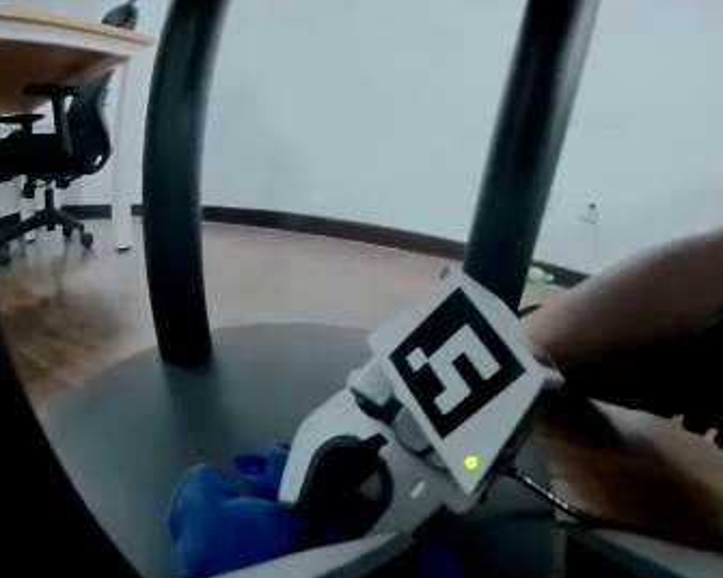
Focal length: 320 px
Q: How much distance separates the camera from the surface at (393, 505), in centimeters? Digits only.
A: 15.1
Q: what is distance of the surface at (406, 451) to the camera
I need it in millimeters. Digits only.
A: 160
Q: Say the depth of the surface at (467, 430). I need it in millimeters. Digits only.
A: 114
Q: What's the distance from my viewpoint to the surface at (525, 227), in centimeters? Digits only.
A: 33.6
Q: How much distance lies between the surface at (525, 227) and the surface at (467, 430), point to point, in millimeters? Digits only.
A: 290
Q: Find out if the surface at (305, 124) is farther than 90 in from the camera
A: No
